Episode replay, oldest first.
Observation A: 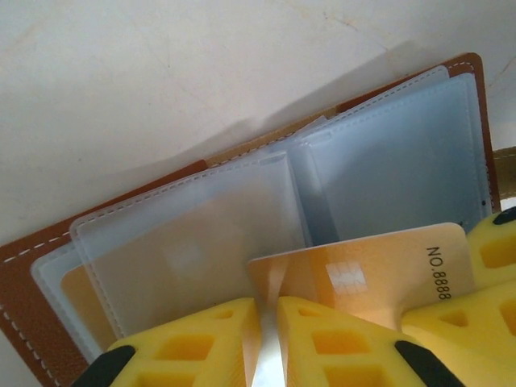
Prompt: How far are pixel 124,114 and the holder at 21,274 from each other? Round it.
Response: around 4 centimetres

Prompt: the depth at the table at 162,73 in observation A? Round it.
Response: around 8 centimetres

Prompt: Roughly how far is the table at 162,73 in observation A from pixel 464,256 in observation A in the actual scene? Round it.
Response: around 9 centimetres

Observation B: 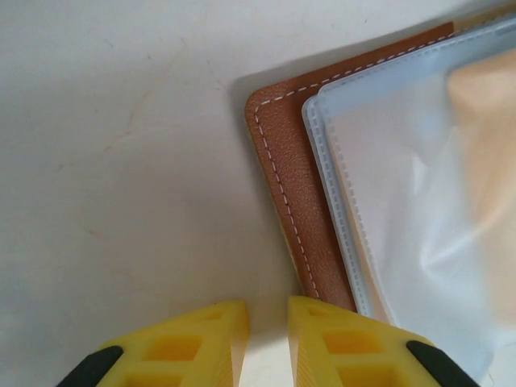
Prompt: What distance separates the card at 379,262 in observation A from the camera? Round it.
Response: around 8 centimetres

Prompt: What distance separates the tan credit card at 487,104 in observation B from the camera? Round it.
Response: around 9 centimetres

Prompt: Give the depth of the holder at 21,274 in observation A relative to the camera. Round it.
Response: around 7 centimetres

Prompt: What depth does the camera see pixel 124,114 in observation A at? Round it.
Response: around 8 centimetres

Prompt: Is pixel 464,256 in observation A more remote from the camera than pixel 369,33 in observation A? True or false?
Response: false

